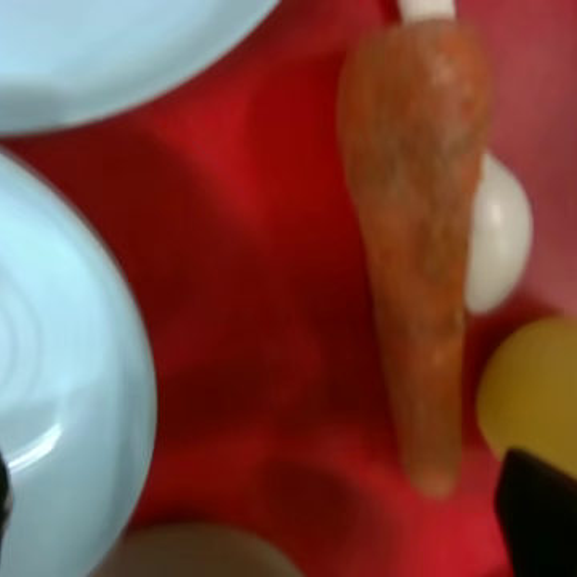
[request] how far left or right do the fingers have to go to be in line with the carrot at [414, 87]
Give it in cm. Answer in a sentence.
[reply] To be in line with the carrot at [414, 87], the fingertips should slide 3.6 cm right.
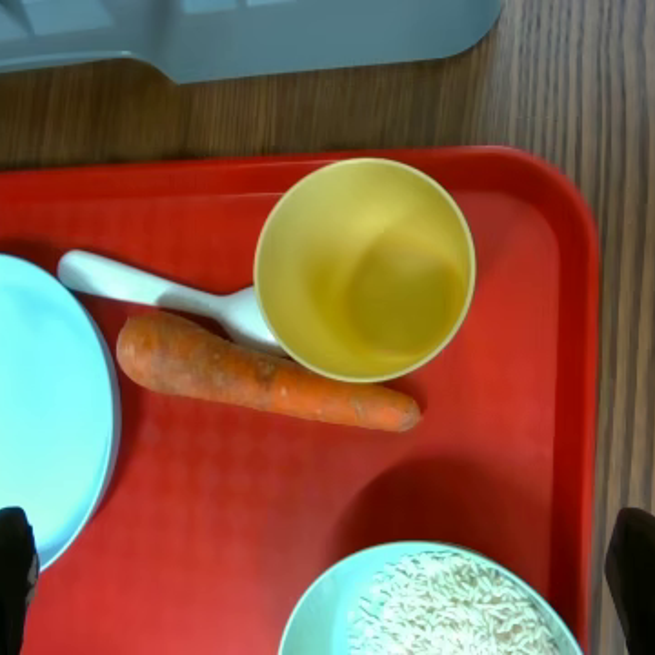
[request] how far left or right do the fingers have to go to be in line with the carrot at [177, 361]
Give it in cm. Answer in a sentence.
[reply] To be in line with the carrot at [177, 361], the fingertips should slide 6.8 cm left.
